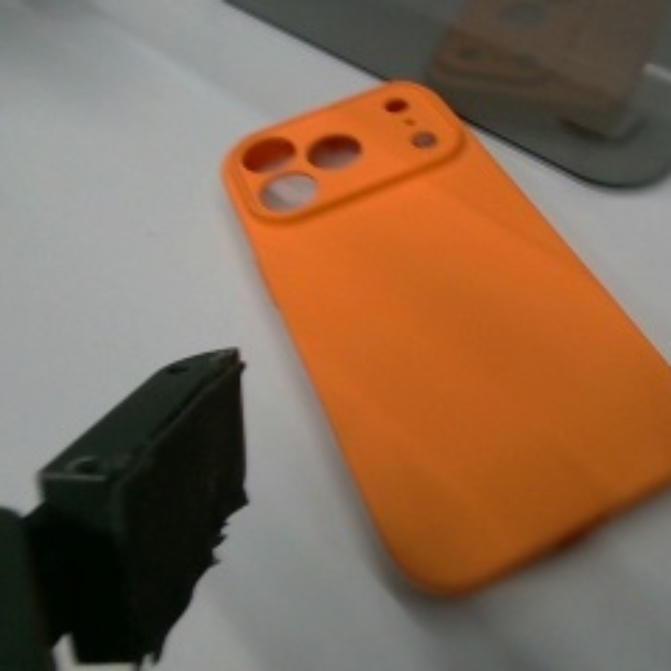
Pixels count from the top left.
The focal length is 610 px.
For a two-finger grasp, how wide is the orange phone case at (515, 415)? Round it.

7 cm.

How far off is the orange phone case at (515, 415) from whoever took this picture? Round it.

13 cm.

